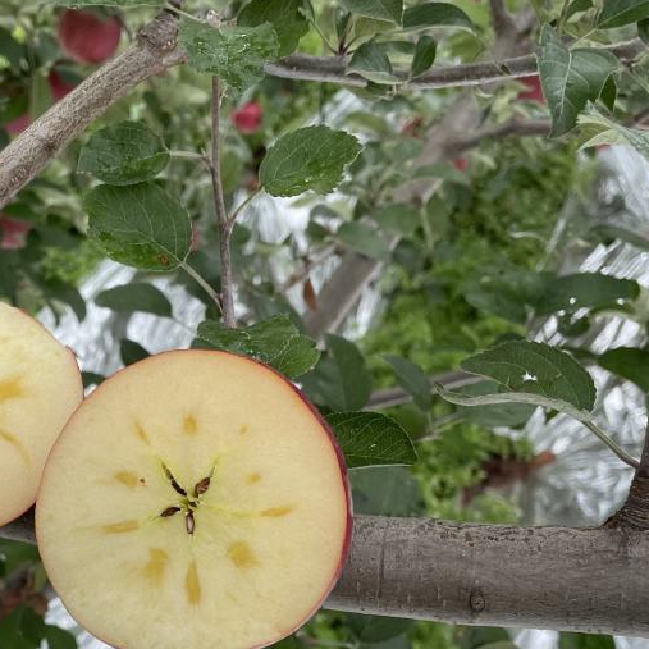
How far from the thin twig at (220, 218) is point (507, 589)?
16.6cm.
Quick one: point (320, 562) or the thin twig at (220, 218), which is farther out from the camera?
The thin twig at (220, 218).
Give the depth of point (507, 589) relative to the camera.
42.7cm.
